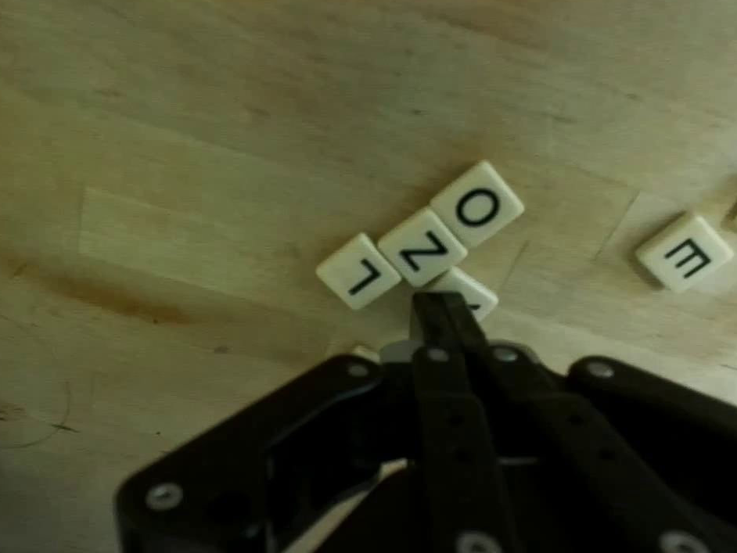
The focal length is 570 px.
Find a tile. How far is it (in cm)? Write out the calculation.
Pixel: (475, 292)
Edges: (439, 277), (492, 310)
Size in the image = √((492 − 439)² + (310 − 277)²) = 62 px
Real size ≈ 1.9 cm
Depth = focal length × real size / size in the image = 570 × 1.9 / 62 = 17.5 cm
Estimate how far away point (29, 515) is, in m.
0.241
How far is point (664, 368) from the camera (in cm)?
18.4
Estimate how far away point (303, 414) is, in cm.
10.5
